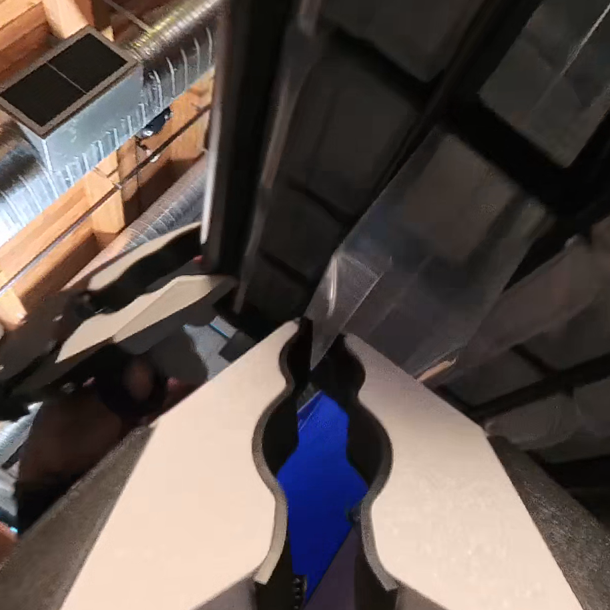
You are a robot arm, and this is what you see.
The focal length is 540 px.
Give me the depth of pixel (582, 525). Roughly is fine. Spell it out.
Seven centimetres.
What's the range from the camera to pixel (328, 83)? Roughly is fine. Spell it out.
Fifteen centimetres.
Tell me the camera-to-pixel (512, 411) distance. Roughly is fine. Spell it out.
Twenty-one centimetres.
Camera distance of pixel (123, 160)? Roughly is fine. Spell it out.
Five hundred seven centimetres.
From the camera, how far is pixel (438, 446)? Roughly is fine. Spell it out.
Nine centimetres.
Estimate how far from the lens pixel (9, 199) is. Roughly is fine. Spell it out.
Two hundred seventy-seven centimetres.
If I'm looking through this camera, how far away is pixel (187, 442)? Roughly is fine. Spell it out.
Nine centimetres.
